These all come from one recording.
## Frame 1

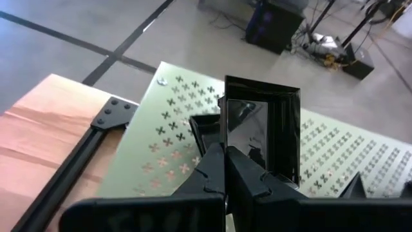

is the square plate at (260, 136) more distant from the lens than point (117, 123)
No.

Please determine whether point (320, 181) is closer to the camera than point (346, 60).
Yes.

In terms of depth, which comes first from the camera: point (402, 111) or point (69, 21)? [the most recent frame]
Point (69, 21).

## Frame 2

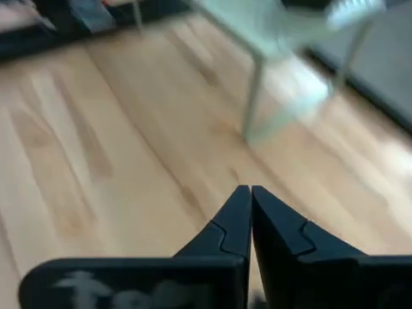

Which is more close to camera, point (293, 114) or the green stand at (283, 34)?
The green stand at (283, 34).

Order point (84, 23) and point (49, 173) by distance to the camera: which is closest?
Point (49, 173).

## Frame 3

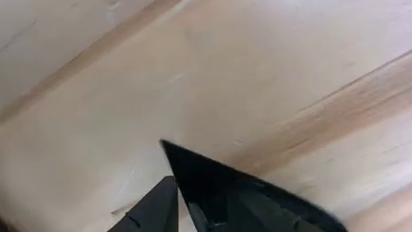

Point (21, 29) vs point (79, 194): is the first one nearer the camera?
Yes.

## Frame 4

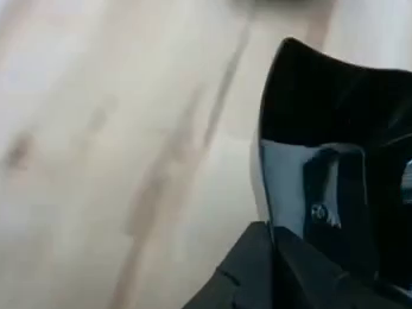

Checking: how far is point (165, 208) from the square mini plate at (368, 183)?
4 inches.

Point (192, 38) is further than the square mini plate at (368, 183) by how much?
3 inches.

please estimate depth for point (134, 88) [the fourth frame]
8 inches.

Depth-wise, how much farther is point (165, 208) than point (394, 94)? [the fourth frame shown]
2 inches.

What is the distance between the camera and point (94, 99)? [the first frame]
13 inches.

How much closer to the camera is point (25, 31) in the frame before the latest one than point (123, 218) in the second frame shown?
9 inches.

